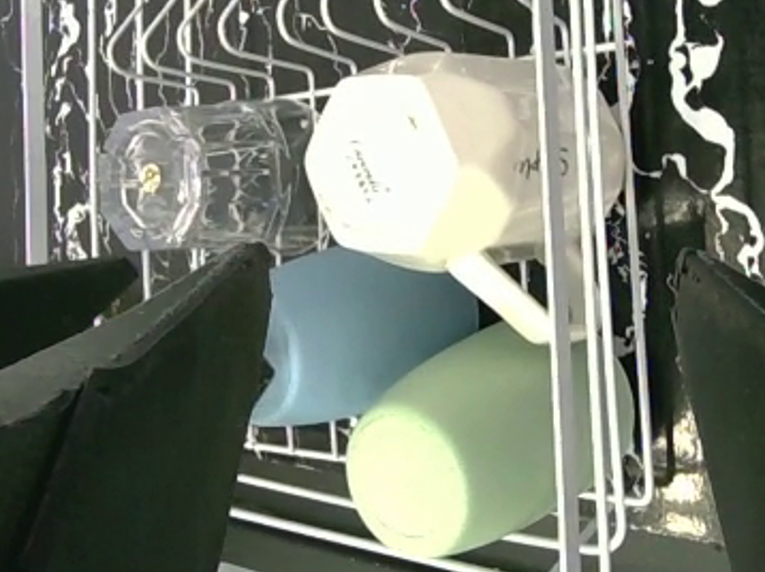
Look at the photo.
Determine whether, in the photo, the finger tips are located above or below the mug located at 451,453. Above
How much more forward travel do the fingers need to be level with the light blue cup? 8.2 cm
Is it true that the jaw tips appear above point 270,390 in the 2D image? Yes
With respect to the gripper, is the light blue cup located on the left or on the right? Left
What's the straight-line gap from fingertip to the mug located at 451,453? 13.9 cm
